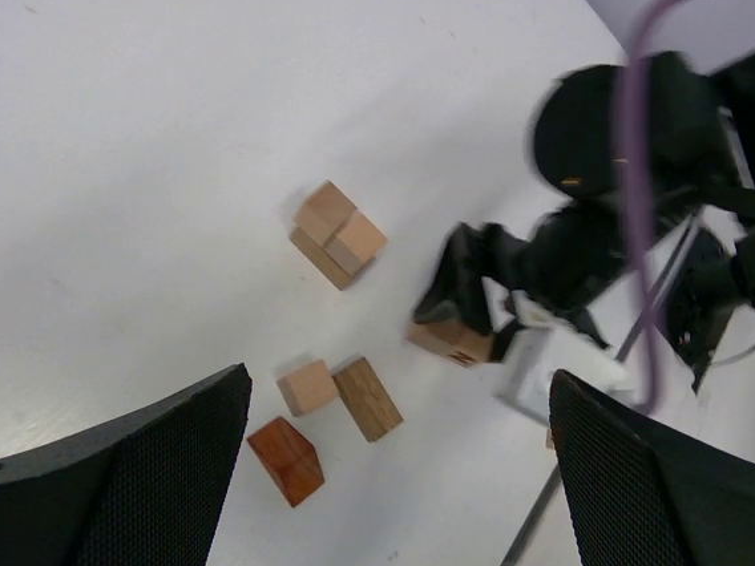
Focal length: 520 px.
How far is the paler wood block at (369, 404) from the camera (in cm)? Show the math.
Actual span: about 5.8 cm
Edges: (347, 367), (386, 432)
Span in the image = sqrt((386 - 347)^2 + (432 - 367)^2) = 76 px
Depth = focal length * actual span / span in the image = 520 * 5.8 / 76 = 39.7 cm
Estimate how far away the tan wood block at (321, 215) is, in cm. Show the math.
Actual span: about 3.9 cm
Edges: (305, 231), (343, 194)
Span in the image = sqrt((343 - 305)^2 + (231 - 194)^2) = 53 px
Depth = focal length * actual span / span in the image = 520 * 3.9 / 53 = 38.3 cm
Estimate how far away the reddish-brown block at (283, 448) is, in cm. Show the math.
Actual span: about 5.7 cm
Edges: (267, 425), (313, 492)
Span in the image = sqrt((313 - 267)^2 + (492 - 425)^2) = 81 px
Depth = focal length * actual span / span in the image = 520 * 5.7 / 81 = 36.6 cm
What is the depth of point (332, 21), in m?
0.494
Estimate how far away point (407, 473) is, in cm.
41.1
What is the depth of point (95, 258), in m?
0.347
